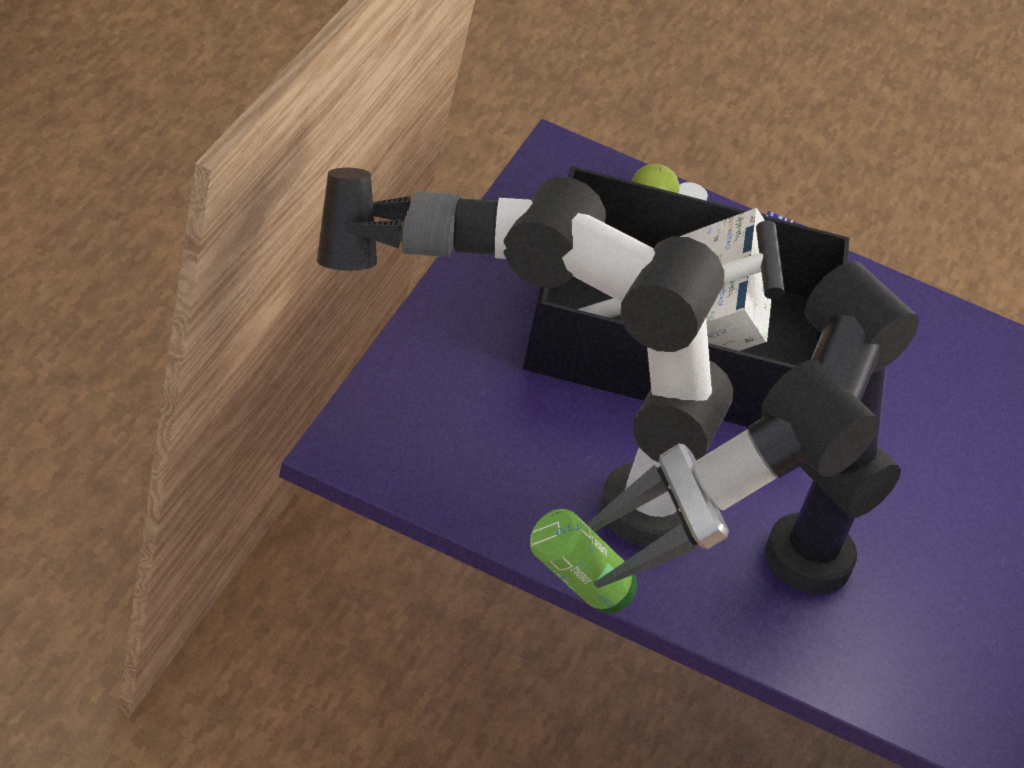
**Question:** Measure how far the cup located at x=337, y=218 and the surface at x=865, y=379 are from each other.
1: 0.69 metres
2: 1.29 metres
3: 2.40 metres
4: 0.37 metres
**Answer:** 1

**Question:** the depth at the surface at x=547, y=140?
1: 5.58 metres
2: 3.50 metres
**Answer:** 2

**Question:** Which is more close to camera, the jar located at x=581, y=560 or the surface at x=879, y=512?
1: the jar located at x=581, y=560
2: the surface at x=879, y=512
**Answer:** 1

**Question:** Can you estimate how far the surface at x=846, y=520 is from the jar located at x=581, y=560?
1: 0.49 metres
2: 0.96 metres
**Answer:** 1

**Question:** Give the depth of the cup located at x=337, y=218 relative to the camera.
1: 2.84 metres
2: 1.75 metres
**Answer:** 1

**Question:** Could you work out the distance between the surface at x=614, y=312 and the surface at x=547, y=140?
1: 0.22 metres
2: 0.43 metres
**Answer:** 2

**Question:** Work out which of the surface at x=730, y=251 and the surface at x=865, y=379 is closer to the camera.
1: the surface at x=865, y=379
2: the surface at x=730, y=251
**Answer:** 1

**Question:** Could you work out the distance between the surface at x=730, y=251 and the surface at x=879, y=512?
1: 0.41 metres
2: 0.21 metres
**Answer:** 1

